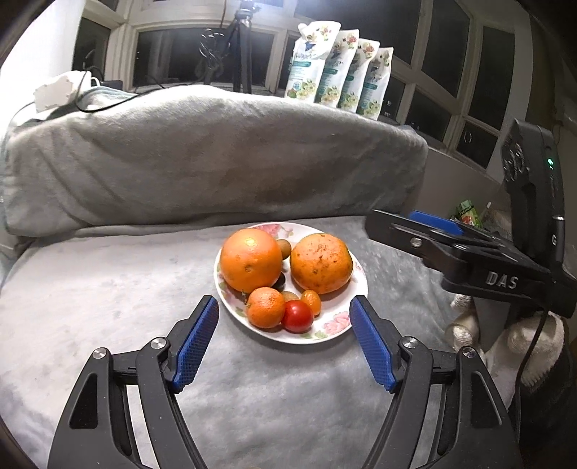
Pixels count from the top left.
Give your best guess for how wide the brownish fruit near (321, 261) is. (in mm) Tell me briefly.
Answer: About 70 mm.
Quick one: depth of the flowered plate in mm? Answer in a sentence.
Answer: That's 216 mm.
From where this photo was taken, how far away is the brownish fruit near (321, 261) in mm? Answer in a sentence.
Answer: I'd estimate 234 mm.
